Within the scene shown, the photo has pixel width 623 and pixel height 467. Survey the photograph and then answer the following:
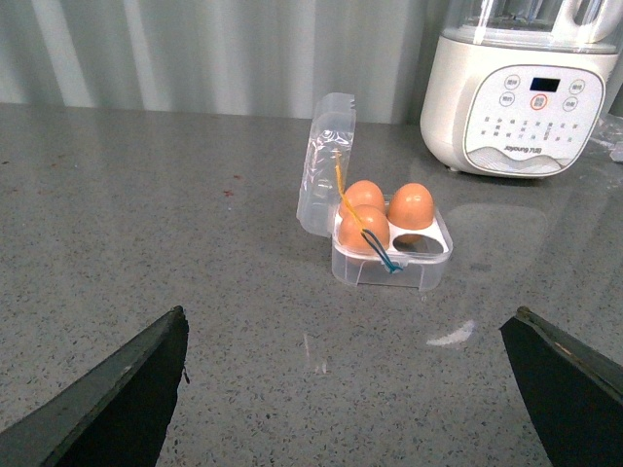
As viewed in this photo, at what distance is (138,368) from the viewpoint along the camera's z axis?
0.247 ft

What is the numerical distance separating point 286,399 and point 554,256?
0.305 m

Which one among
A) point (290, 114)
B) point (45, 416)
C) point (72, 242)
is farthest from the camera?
point (290, 114)

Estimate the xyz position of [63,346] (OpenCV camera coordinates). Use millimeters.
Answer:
(-166, 72, 259)

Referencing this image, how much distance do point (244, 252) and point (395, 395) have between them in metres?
0.187

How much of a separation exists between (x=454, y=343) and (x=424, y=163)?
0.363 m

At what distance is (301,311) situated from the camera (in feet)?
0.978

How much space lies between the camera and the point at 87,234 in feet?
1.232

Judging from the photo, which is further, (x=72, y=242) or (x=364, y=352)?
(x=72, y=242)

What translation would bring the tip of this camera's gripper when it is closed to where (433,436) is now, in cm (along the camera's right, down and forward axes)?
(6.0, 9.0, 11.6)

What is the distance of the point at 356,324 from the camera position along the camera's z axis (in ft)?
0.951

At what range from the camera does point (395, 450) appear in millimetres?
210

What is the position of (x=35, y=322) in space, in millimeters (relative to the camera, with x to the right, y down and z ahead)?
(-198, 60, 277)

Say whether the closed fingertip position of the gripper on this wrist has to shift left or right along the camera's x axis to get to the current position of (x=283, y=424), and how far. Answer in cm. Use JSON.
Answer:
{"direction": "left", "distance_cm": 2.4}

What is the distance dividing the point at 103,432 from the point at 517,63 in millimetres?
517

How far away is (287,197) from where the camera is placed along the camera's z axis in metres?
0.463

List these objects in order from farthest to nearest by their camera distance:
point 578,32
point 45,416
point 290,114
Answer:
point 290,114 > point 578,32 > point 45,416

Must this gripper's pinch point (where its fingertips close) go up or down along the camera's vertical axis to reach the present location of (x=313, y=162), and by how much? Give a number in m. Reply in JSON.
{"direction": "up", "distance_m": 0.080}

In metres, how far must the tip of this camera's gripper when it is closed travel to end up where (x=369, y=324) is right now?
0.197

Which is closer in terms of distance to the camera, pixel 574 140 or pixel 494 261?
pixel 494 261

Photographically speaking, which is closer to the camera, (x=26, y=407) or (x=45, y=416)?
(x=45, y=416)

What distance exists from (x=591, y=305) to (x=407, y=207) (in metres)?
0.171

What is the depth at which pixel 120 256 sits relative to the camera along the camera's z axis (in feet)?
1.143

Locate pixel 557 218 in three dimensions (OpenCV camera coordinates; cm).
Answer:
(28.7, -2.4, 44.9)

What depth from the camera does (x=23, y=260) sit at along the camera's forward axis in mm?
339

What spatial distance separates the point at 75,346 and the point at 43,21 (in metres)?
0.688

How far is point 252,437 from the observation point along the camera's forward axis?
0.213m
